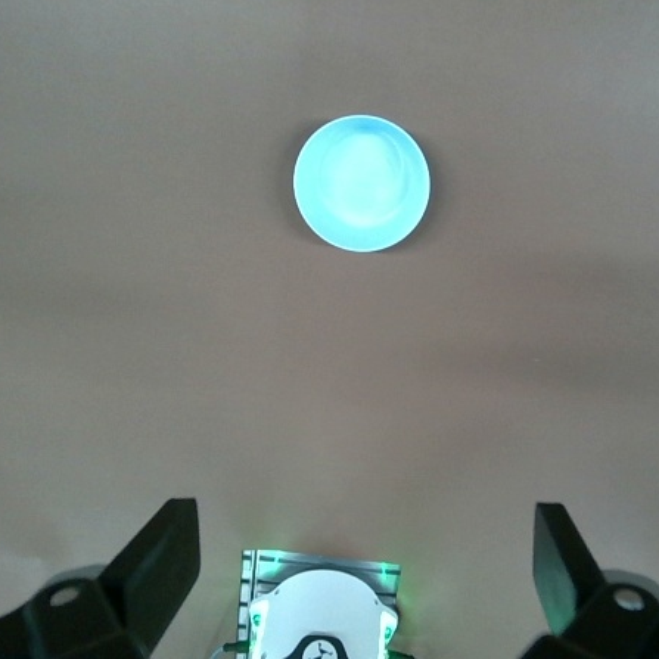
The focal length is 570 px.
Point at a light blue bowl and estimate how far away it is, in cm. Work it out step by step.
Position in the image: (361, 171)
Opposite edges: (361, 115), (361, 251)
Span in pixels = 251 − 115 = 136 px
True span ≈ 12.1 cm
Distance = focal length × true span / span in pixels = 570 × 12.1 / 136 = 50.7 cm
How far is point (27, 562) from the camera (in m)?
0.691
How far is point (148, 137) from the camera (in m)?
0.524
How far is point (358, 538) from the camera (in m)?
0.692
